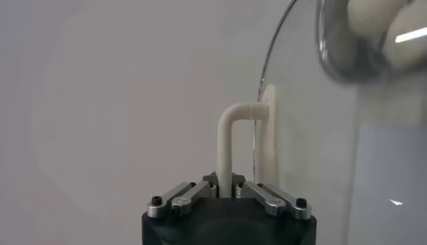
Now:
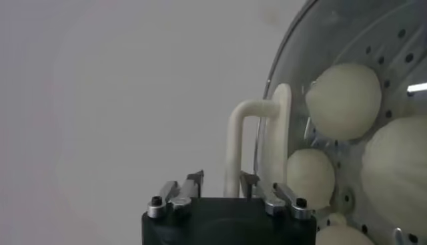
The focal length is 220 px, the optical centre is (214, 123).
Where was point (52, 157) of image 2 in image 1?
[112, 59]
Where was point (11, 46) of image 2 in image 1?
out of view
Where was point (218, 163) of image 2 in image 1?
[265, 68]
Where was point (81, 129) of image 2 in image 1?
[137, 33]
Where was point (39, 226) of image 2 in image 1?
[101, 119]
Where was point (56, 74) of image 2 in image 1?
out of view
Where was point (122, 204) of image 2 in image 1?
[174, 103]
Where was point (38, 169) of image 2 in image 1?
[100, 69]
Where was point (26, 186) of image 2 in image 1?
[90, 84]
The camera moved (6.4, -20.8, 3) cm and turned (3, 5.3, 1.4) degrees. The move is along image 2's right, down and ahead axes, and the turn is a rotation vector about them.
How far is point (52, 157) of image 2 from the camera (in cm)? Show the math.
Match in image 1: (112, 59)
Lens distortion: small
Corrected for the turn = (112, 59) rotated by (-3, -5.3, -1.4) degrees = (86, 71)
Parallax in y = 71 - 157 = -86 px
Pixels from centre = 71 - 123 = -52 px
Depth = (focal length · move down - pixels from centre · move ahead) / parallax = (220 · (-20.8) - (-52) · 3) / (-86) = (-4576 - (-156)) / (-86) = -4420 / (-86) = 51.4 cm
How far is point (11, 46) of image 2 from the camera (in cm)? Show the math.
Match in image 1: out of view, so can't triangulate
Depth by eye ≈ 51.5 cm
